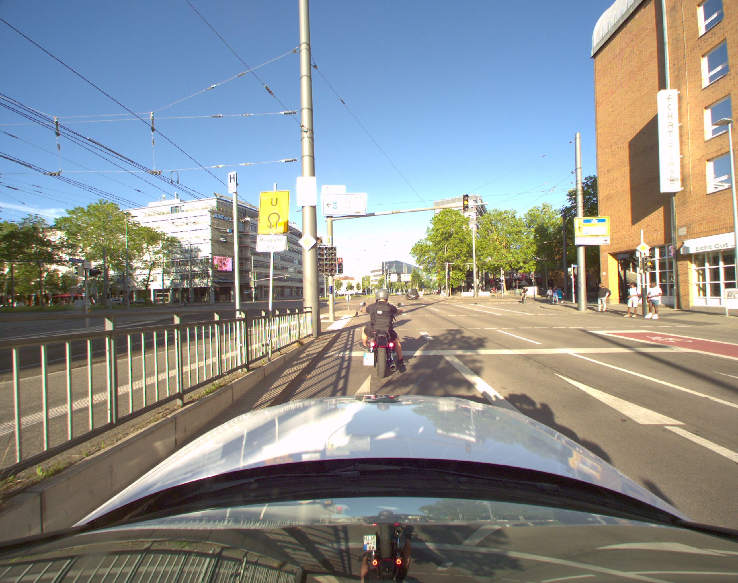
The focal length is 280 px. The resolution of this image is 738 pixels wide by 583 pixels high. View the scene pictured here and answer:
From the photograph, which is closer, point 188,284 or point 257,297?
point 188,284

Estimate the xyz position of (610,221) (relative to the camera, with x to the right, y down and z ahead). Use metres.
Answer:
(15.29, -4.36, 17.84)

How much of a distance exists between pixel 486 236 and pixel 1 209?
221ft

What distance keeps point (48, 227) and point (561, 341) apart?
60.8 meters

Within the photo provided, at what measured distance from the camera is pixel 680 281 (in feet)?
52.1

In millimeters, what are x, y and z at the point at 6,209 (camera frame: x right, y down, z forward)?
(-24639, -5289, 18517)

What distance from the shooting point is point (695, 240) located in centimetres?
1498

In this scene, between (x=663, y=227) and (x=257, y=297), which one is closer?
(x=663, y=227)

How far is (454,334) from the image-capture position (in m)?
9.54

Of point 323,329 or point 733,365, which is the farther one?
point 323,329

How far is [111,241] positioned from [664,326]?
70536mm

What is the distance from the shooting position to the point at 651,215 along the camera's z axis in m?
17.6

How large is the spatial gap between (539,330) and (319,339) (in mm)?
8022

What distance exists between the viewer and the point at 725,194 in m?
13.7

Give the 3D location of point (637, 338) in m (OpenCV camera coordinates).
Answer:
(8.00, 1.45, 8.40)

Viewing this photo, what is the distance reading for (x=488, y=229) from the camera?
214 ft

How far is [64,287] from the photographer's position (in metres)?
70.4

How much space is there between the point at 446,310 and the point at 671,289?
13400mm

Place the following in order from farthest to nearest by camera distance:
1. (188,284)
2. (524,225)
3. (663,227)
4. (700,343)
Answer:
(188,284), (524,225), (663,227), (700,343)

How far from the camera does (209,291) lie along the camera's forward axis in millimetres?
64600

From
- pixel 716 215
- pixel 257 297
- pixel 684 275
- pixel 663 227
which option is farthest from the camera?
pixel 257 297

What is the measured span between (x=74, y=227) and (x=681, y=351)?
264 feet

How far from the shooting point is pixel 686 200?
15478mm
